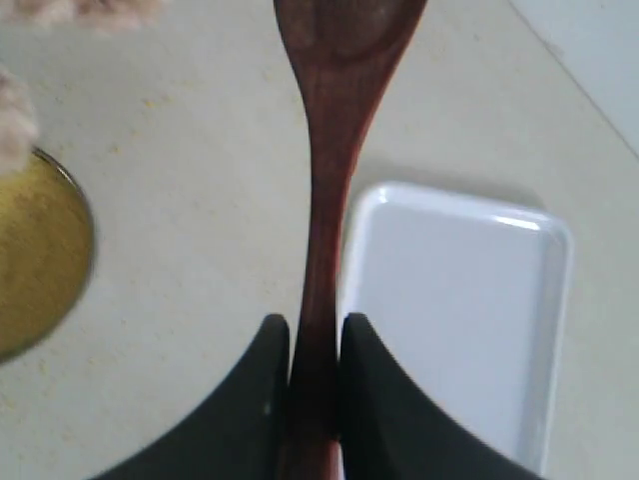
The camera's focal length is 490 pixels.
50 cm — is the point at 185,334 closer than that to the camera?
Yes.
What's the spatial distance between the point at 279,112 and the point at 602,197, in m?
It comes to 0.296 m.
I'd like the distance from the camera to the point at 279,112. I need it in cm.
38.4 cm.
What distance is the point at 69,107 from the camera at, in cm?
35.0 cm from the camera.
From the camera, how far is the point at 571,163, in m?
Close to 0.438 m.
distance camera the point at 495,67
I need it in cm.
It's 42.9 cm away.
